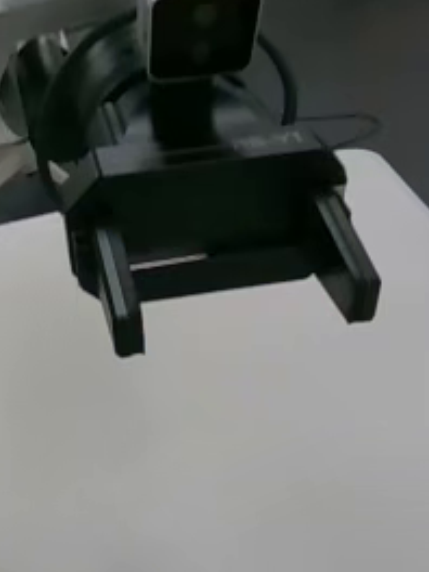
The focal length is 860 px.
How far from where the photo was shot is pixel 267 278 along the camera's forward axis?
0.38 m

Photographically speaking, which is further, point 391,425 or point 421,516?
point 391,425

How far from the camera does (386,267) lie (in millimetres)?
961

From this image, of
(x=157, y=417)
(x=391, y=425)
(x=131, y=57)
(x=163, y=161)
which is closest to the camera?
(x=163, y=161)

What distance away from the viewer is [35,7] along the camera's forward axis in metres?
0.43

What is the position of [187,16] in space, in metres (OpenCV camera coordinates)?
(-0.011, -0.099, 0.335)

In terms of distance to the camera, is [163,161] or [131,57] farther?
[131,57]

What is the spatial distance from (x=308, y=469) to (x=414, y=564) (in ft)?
0.43

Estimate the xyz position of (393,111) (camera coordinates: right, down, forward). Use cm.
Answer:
(62.2, -59.7, 315.1)

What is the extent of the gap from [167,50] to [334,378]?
1.667 ft

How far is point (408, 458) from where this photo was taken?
696mm

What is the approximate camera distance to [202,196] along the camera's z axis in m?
0.36

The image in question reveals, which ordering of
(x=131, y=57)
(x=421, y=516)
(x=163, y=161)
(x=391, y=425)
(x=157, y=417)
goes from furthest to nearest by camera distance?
(x=157, y=417)
(x=391, y=425)
(x=421, y=516)
(x=131, y=57)
(x=163, y=161)

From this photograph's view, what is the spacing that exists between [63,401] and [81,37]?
47.8 cm

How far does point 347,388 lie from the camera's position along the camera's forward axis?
30.99 inches

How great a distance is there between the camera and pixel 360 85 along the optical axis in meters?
3.40

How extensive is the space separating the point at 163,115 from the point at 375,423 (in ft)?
1.44

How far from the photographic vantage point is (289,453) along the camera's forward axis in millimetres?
721

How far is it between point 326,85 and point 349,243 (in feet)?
10.56

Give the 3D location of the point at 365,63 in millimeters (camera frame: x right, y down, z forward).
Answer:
(595, -868, 3603)

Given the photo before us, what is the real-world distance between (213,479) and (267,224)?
0.39 meters

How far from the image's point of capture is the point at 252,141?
0.36 m

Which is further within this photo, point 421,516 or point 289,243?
point 421,516
